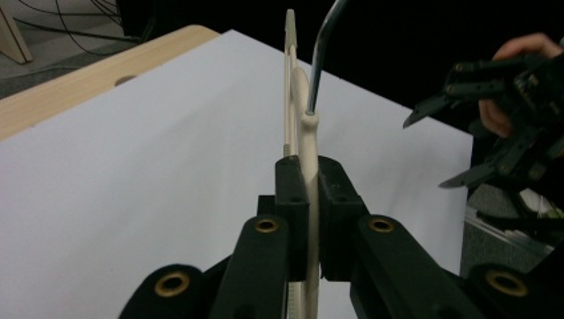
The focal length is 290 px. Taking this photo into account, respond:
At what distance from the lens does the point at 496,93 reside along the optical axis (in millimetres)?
251

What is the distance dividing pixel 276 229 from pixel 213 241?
23.4 cm

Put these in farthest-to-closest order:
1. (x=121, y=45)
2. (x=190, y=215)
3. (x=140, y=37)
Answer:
1. (x=121, y=45)
2. (x=140, y=37)
3. (x=190, y=215)

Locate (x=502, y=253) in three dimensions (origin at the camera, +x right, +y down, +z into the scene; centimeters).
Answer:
(87.0, 37.0, 113.2)

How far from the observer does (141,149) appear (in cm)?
34.5

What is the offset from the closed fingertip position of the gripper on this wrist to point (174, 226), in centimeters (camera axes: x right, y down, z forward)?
(-11.7, 5.9, 17.4)

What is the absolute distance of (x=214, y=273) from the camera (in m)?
0.063

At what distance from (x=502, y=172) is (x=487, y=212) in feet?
4.183

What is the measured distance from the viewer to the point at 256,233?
0.223 ft

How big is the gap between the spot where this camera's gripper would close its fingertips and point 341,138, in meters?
0.326

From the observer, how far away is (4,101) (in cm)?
38.4

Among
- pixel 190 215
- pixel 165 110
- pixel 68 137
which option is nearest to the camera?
pixel 190 215

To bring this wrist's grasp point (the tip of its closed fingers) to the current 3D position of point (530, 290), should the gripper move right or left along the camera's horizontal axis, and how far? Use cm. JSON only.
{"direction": "right", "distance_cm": 3.6}

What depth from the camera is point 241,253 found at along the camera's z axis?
0.201 ft

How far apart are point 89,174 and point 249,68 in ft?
1.012

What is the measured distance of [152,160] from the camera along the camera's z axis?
33.7cm

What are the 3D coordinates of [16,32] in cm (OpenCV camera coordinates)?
(-124.2, -59.6, 134.4)

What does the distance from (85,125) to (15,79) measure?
56.62 inches

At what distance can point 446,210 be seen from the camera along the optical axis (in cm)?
37.2

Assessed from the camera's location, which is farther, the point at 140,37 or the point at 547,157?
the point at 140,37

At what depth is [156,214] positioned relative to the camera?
29.2 centimetres

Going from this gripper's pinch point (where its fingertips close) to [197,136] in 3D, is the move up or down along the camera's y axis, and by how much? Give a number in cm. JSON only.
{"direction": "up", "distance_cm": 3.8}

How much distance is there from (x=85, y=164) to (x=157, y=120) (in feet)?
0.335

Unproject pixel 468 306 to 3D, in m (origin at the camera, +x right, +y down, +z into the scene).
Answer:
(0.031, 0.025, 0.048)

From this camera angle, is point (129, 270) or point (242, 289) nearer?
point (242, 289)

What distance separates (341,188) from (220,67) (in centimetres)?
46.1

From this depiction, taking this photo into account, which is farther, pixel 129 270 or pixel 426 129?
pixel 426 129
